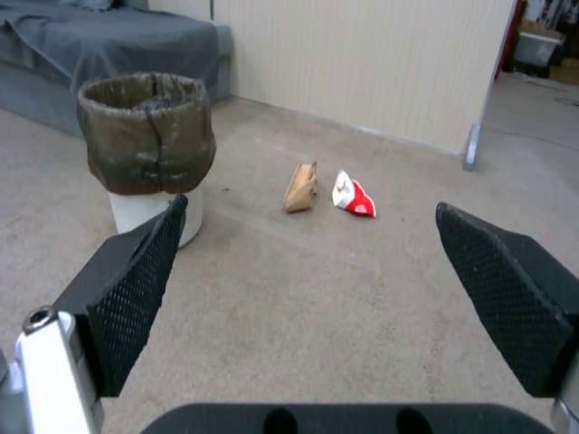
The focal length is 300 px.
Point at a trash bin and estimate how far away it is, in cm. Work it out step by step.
Position in the image: (148, 148)
Opposite edges: (89, 169), (214, 151)
Apparent span = √((214 − 89)² + (169 − 151)²) = 126 px
Real span ≈ 25.4 cm
Distance = focal length × real span ÷ apparent span = 300 × 25.4 ÷ 126 = 60.5 cm
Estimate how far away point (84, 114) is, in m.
0.552
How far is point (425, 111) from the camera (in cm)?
131.5
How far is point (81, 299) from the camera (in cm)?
7.1
